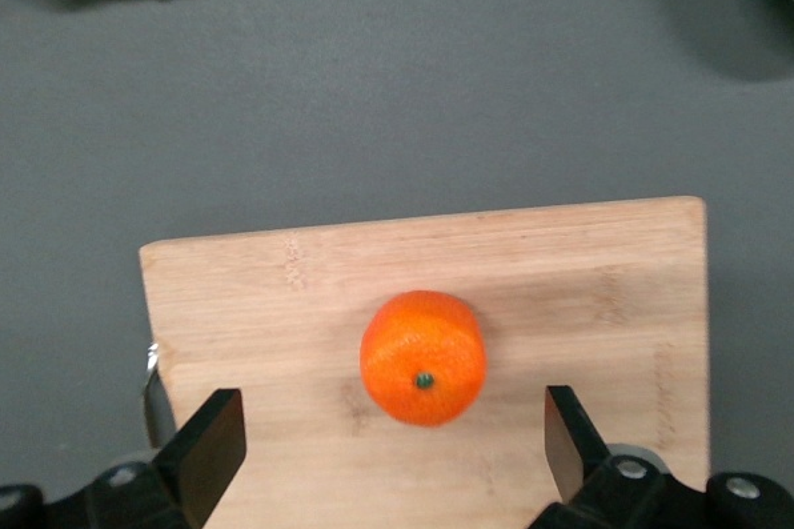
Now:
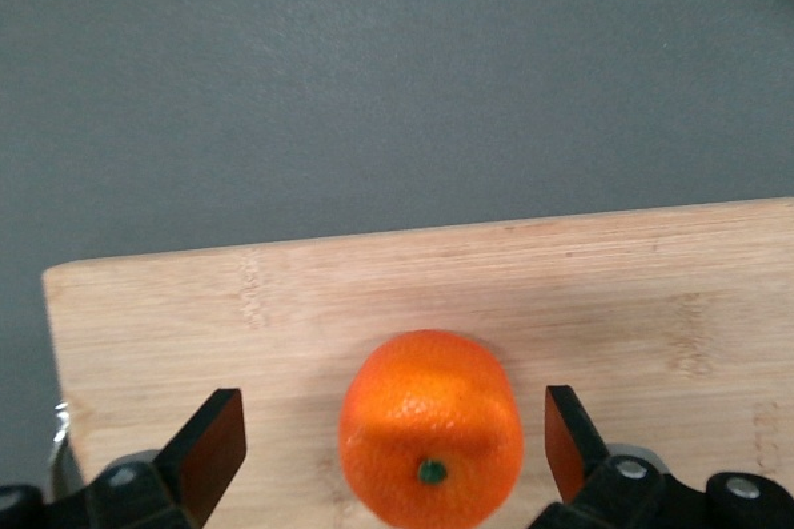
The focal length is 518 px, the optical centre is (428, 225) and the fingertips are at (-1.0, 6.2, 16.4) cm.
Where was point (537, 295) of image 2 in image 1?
[500, 266]
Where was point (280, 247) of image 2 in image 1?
[314, 230]
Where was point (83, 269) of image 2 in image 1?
[168, 246]
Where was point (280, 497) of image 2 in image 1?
[313, 413]
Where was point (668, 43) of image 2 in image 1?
[598, 83]
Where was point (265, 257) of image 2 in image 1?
[303, 238]
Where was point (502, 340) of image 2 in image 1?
[475, 298]
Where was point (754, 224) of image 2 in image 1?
[655, 216]
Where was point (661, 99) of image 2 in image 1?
[592, 122]
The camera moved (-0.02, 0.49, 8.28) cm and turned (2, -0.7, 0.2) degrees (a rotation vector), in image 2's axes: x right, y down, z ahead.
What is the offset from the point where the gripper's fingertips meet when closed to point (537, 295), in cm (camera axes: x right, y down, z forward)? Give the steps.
Match in image 1: (500, 266)
Lens distortion: small
With the camera's turn undone = (500, 266) rotated by (-2, 0.7, -0.2) degrees = (507, 284)
Shift in x = 507 - 537 = -30 px
Pixels from centre = 507 - 428 = 79 px
Depth = (focal length × move right - pixels from centre × move ahead) / shift = (518 × (-0.02) - 79 × 8.28) / (-30) = (-10.36 - 654.12) / (-30) = -664.48 / (-30) = 22.1 cm
Right of the camera = (x - centre x) × depth / focal length = (537 - 428) × 22.1 / 518 = 4.7 cm
Down from the camera = (y - centre y) × depth / focal length = (295 - 225) × 22.1 / 518 = 3.0 cm
Offset = (right, down, depth) - fingertips = (4.7, 3.0, 22.1) - (-1.0, 6.2, 16.4) = (5.7, -3.2, 5.7) cm
Between the fingers? no
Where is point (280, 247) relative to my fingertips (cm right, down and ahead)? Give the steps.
Match in image 1: (314, 230)
Lens distortion: small
With the camera's turn undone = (314, 230) rotated by (-2, 0.7, -0.2) degrees = (321, 248)
Shift in x = 321 - 280 = 41 px
Pixels from centre = 321 - 428 = -107 px
Depth = (focal length × move right - pixels from centre × move ahead) / shift = (518 × (-0.02) - (-107) × 8.28) / 41 = (-10.36 - (-885.96)) / 41 = 875.6 / 41 = 21.4 cm
Right of the camera = (x - centre x) × depth / focal length = (280 - 428) × 21.4 / 518 = -6.1 cm
Down from the camera = (y - centre y) × depth / focal length = (247 - 225) × 21.4 / 518 = 0.9 cm
Offset = (right, down, depth) - fingertips = (-6.1, 0.9, 21.4) - (-1.0, 6.2, 16.4) = (-5.1, -5.3, 5.0) cm
Between the fingers? no
